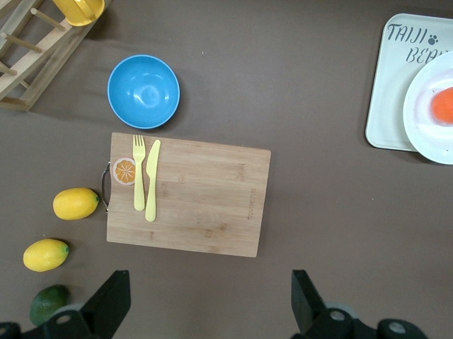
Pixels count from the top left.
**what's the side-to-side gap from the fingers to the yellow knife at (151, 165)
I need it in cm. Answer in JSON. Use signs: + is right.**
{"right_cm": -14.9}

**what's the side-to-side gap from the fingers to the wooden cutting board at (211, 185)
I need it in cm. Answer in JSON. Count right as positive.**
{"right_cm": -2.7}

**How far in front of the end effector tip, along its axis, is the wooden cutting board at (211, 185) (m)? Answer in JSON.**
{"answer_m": 0.411}

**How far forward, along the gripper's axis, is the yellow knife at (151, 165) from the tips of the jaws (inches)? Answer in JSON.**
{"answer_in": 15.9}

